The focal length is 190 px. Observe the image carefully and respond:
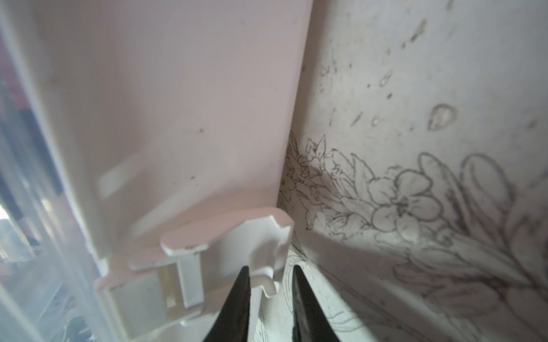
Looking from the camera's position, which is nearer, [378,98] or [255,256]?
[378,98]

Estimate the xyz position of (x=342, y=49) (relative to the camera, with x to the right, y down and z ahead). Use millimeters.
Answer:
(24, -40, 69)

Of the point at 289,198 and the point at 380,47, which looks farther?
the point at 289,198

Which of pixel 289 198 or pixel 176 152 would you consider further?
pixel 289 198

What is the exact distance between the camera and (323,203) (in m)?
0.091

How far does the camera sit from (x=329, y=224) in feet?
0.296

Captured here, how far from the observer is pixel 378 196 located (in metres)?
0.069

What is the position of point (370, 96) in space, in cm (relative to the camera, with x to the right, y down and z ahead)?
(3.2, -2.3, 6.5)

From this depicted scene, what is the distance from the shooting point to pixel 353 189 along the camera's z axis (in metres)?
0.077

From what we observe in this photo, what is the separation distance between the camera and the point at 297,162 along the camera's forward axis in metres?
0.101

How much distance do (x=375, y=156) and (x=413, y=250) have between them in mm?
30

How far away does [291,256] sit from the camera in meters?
0.120

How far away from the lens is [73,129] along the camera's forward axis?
1.82 inches

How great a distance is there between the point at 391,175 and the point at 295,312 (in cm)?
6.4

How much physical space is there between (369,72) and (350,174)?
3.4 cm

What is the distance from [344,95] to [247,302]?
87mm

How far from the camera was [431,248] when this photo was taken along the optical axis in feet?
0.194

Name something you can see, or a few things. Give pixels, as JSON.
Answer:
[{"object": "side latch", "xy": [237, 237]}]
